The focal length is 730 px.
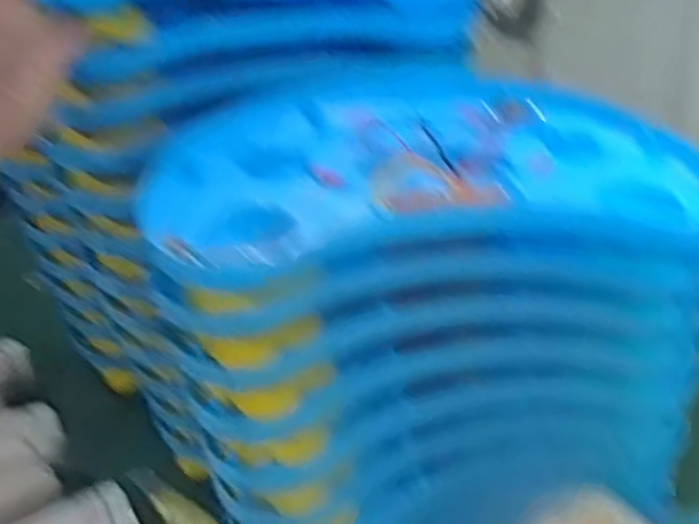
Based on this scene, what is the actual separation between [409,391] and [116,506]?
295 millimetres

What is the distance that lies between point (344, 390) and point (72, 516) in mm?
284

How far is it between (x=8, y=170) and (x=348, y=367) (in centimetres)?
41.1

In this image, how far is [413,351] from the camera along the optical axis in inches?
18.02

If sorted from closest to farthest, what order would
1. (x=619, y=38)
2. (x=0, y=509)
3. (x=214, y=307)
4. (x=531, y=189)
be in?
(x=214, y=307)
(x=531, y=189)
(x=0, y=509)
(x=619, y=38)

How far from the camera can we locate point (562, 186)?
455mm

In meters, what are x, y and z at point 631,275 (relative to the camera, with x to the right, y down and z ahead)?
(0.174, 0.009, 0.435)

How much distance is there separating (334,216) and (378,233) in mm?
26

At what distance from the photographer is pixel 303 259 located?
39.9cm

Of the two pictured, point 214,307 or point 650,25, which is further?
point 650,25

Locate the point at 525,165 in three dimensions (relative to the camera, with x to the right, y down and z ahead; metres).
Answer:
(0.117, -0.064, 0.473)

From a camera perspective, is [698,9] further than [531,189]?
Yes

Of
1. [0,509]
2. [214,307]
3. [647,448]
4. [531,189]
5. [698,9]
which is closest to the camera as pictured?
[214,307]

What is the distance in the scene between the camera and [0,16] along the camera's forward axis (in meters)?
0.358

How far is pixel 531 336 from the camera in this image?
465 millimetres

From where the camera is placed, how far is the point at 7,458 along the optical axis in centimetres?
65.0

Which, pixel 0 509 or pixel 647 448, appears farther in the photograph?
pixel 0 509

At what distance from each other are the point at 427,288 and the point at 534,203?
0.282ft

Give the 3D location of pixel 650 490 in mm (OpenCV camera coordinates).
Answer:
(222, 169, 526)

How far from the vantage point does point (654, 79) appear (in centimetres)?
89.0

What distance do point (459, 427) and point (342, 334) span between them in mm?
116

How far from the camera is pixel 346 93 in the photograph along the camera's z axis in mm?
552

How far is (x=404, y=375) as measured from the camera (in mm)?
463
